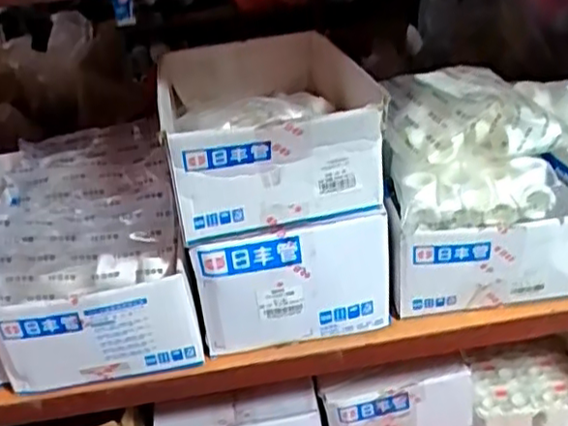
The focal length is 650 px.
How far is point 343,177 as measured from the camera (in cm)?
61.6

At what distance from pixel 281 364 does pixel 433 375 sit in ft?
0.860

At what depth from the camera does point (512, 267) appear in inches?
26.72

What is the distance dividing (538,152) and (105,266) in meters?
0.460

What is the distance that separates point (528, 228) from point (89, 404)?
1.546 ft

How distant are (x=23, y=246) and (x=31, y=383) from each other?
0.470 feet

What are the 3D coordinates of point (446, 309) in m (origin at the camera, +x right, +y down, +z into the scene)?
(0.177, 0.105, 0.704)

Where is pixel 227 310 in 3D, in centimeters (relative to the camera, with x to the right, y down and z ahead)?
(-5.7, 9.9, 66.1)

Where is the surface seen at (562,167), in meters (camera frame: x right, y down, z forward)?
(0.301, -0.049, 0.699)

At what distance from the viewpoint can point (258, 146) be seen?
22.34 inches

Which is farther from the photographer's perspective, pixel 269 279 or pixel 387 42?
pixel 387 42

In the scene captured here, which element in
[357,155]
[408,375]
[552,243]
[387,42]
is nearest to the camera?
[357,155]

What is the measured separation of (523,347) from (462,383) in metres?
0.161

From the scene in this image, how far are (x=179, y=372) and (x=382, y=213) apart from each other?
0.264 metres

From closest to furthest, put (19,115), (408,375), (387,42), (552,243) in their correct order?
(552,243) < (408,375) < (19,115) < (387,42)

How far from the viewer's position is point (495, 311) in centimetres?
71.3

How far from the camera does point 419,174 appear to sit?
0.681 metres

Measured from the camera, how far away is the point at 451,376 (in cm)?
83.8

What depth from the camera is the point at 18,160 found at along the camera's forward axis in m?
0.844

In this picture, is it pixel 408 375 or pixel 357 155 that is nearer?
pixel 357 155

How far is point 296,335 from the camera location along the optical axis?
0.680 m

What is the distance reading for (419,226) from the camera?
0.649 meters
